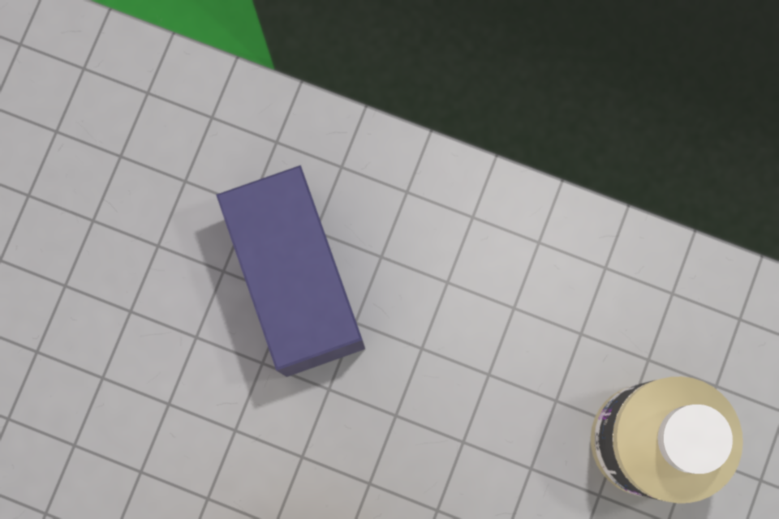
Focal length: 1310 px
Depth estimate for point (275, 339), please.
Roughly 634 millimeters.
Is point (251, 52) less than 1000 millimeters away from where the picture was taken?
No
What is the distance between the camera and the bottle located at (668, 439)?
Depth: 571 millimeters.
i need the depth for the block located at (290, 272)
Somewhere near 639 millimeters.
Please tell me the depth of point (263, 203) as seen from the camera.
Depth: 644 millimeters.
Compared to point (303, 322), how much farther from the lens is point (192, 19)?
That's about 1068 millimeters.
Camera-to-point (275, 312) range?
Point (275, 312) sits about 636 millimeters away.
